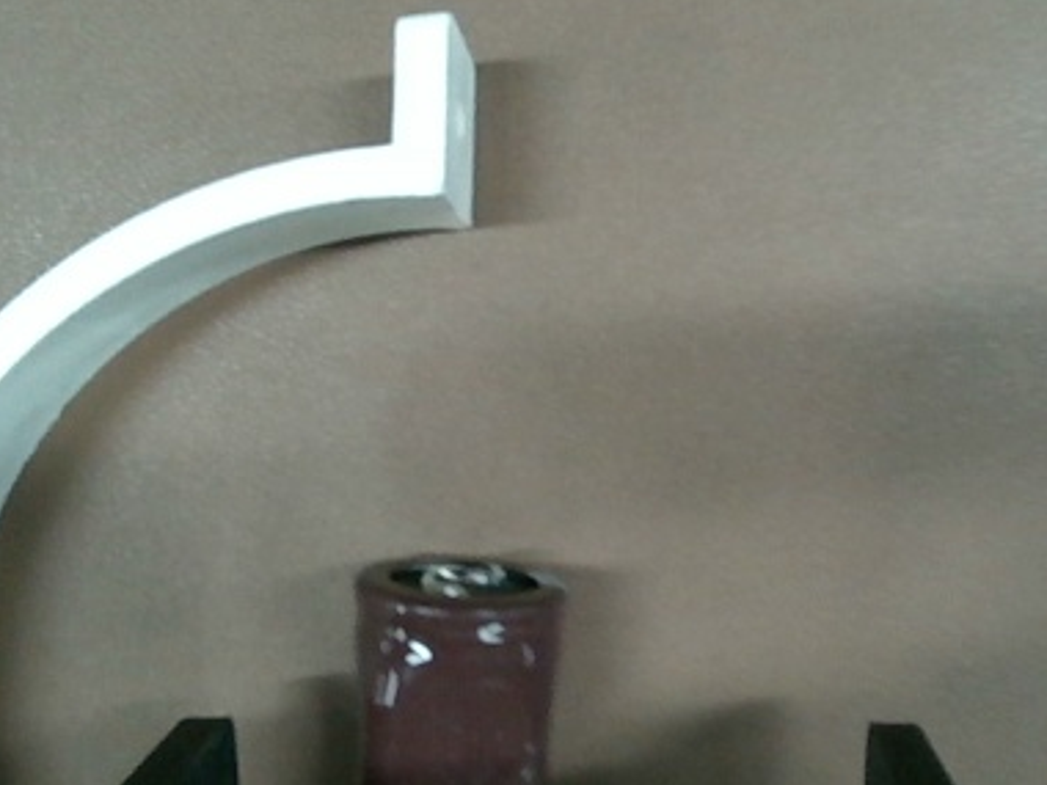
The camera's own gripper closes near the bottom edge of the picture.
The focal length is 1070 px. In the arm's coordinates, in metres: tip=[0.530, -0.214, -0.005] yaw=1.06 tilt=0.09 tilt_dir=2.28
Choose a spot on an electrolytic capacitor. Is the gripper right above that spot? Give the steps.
Electrolytic capacitor: pixel (453, 780)
Spot straight below the gripper: (550, 781)
Offset right in the image ≈ -0.012 m
Offset up in the image ≈ 0.009 m
Image right, in the arm's axes = (cos(yaw), sin(yaw)) = (cos(1.06), sin(1.06)) = (0.489, 0.872)
Image up, in the arm's axes = (-sin(yaw), cos(yaw)) = (-0.872, 0.489)
Move = offset right × image right + offset up × image up = -0.012 × (0.489, 0.872) + 0.009 × (-0.872, 0.489) = (-0.014, -0.006) m
New position = tip + move = (0.530, -0.214) + (-0.014, -0.006) = (0.516, -0.220) m
Length of the move = √((-0.014)² + (-0.006)²) = 0.015 m
Lined up (within 0.02 m)? 0.015 < 0.02, so yes
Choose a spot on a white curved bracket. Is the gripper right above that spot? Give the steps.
White curved bracket: pixel (31, 422)
Spot straight below the gripper: (550, 781)
Offset right in the image ≈ -0.073 m
Offset up in the image ≈ 0.057 m
Image right, in the arm's axes = (cos(yaw), sin(yaw)) = (cos(1.06), sin(1.06)) = (0.489, 0.872)
Image up, in the arm's axes = (-sin(yaw), cos(yaw)) = (-0.872, 0.489)
Move = offset right × image right + offset up × image up = -0.073 × (0.489, 0.872) + 0.057 × (-0.872, 0.489) = (-0.085, -0.036) m
New position = tip + move = (0.530, -0.214) + (-0.085, -0.036) = (0.445, -0.250) m
Length of the move = √((-0.085)² + (-0.036)²) = 0.092 m
Lined up (within 0.02 m)? 0.092 ≥ 0.02, so no
